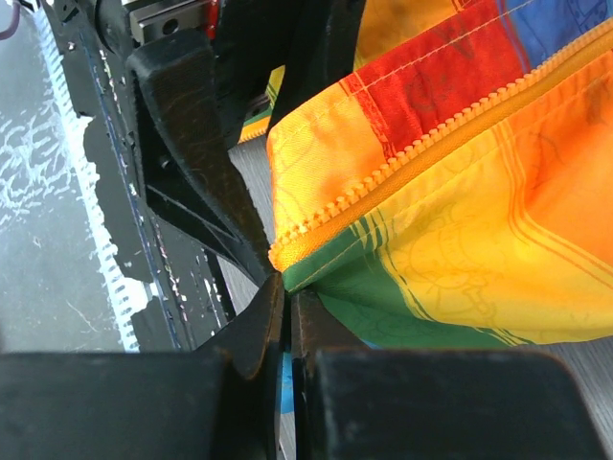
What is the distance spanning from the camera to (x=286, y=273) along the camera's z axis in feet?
0.403

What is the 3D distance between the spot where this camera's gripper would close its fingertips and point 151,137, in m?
0.073

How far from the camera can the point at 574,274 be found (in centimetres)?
14.3

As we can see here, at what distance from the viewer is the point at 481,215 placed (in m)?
0.142

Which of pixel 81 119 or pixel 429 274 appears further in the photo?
pixel 81 119

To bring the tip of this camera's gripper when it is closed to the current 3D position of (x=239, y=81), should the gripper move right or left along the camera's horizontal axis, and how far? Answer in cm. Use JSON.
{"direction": "left", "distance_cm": 2.0}

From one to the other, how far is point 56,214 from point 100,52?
17.4 centimetres

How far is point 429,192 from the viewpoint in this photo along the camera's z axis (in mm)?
130

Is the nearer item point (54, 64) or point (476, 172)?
point (476, 172)

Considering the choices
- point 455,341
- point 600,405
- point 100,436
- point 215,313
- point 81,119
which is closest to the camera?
point 100,436

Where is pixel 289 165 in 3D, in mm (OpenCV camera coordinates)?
(-5, -20, 127)

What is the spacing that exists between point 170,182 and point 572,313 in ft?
0.541

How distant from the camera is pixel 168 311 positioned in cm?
35.1

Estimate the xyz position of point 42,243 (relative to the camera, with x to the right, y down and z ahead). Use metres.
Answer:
(-0.290, 0.015, 0.444)

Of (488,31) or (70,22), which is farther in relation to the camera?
(70,22)

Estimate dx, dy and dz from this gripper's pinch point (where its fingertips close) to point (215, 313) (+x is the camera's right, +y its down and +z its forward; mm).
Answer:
(-65, 47, 179)

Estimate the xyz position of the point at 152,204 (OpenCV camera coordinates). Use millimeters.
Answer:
(-72, -12, 192)

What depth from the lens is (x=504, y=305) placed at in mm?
147

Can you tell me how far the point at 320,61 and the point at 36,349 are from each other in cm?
46.3

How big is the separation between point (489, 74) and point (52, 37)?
1.571 ft

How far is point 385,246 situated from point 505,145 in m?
0.051

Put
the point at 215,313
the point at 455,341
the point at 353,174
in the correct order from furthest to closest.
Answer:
the point at 215,313 > the point at 455,341 > the point at 353,174

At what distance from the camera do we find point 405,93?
0.133m

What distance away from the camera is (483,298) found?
0.478 feet

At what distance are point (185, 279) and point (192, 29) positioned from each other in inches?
9.95

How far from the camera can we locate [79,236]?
0.412 m

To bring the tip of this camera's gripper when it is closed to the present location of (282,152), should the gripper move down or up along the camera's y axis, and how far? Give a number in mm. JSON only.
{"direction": "up", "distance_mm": 44}
